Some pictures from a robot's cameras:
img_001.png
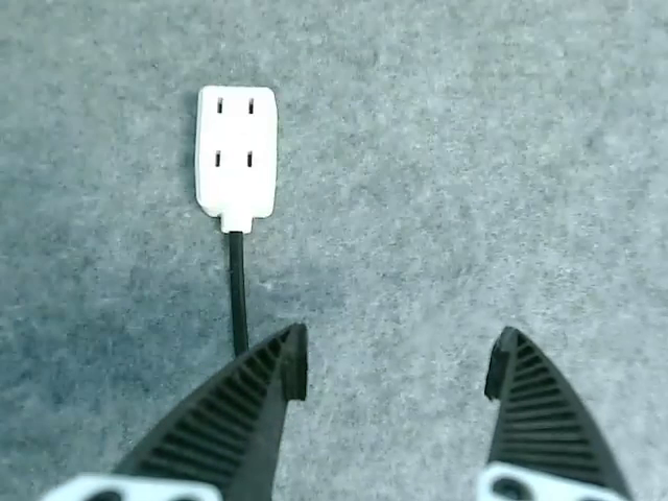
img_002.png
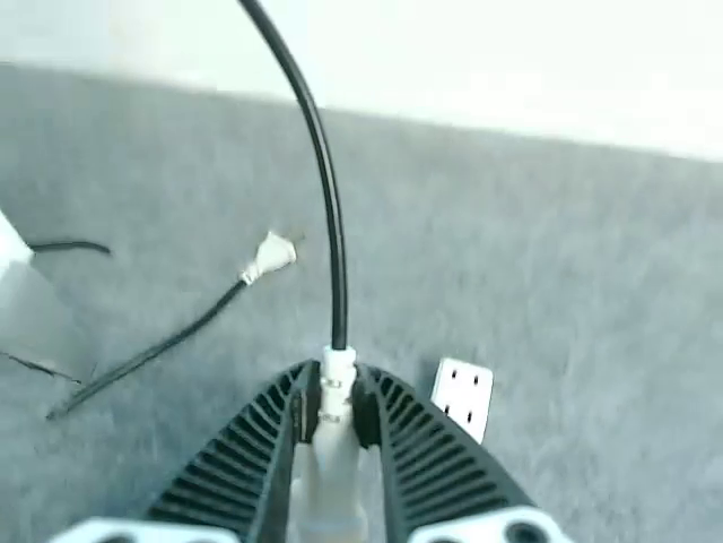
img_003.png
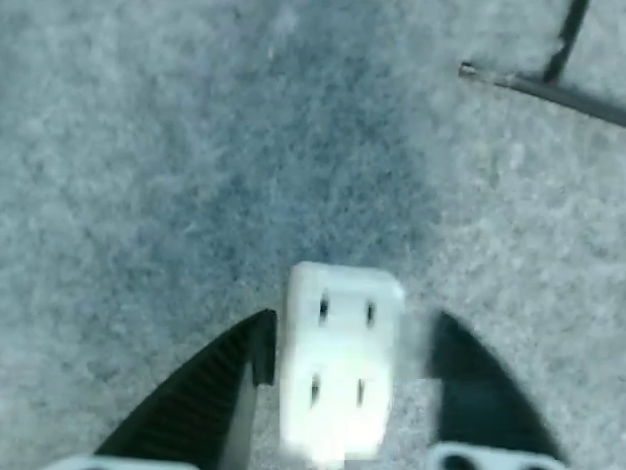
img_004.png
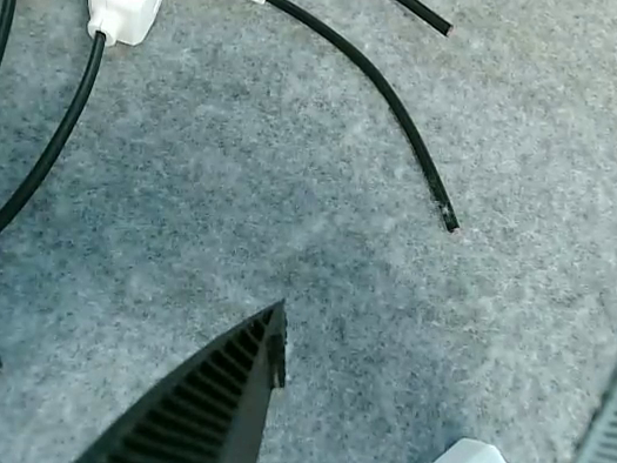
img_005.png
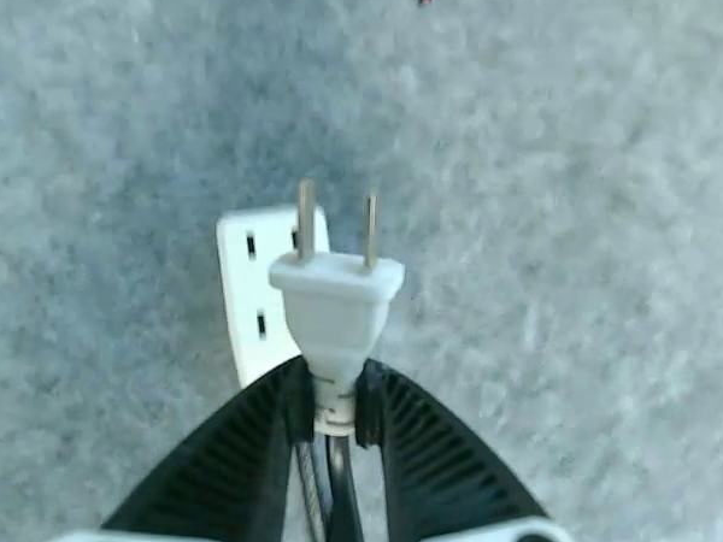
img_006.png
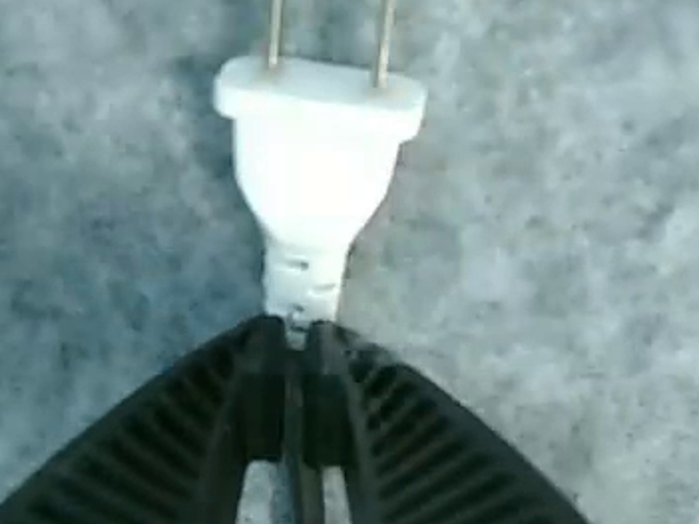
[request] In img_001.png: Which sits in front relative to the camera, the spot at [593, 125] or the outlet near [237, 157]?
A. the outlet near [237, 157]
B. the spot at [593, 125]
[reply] A
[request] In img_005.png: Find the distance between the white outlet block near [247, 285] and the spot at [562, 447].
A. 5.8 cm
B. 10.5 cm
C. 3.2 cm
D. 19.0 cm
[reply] B
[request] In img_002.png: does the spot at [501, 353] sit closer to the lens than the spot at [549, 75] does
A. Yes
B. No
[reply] A
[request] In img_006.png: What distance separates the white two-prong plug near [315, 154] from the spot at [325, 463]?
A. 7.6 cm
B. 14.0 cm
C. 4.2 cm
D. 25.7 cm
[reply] C
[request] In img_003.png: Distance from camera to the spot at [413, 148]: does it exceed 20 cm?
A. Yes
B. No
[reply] B
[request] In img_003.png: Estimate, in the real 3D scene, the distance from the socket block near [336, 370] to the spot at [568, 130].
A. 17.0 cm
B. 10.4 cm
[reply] B
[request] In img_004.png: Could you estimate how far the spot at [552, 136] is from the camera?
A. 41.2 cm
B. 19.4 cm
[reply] B
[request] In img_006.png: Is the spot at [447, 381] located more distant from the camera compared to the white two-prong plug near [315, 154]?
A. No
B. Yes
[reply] B
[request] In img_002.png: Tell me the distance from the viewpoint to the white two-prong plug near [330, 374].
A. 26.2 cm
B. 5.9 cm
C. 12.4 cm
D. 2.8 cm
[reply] C
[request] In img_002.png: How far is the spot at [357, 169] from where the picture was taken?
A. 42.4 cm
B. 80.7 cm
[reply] A
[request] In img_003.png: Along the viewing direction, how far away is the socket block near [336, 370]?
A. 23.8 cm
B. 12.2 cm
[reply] B
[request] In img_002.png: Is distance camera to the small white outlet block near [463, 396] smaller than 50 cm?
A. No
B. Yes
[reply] B
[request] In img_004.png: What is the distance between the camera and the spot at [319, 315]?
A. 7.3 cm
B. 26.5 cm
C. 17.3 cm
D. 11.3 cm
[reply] C
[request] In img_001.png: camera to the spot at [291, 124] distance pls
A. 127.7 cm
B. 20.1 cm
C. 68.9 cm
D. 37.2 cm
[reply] B
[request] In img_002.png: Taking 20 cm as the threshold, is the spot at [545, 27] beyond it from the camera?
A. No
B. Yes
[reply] B
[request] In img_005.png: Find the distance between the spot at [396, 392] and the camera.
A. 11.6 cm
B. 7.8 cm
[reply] A
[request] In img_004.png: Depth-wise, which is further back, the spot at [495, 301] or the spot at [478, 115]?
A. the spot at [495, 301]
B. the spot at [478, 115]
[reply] B
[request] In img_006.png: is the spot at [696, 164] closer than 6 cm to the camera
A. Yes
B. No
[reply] B
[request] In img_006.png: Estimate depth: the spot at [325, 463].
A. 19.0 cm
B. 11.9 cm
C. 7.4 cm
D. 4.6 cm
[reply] B
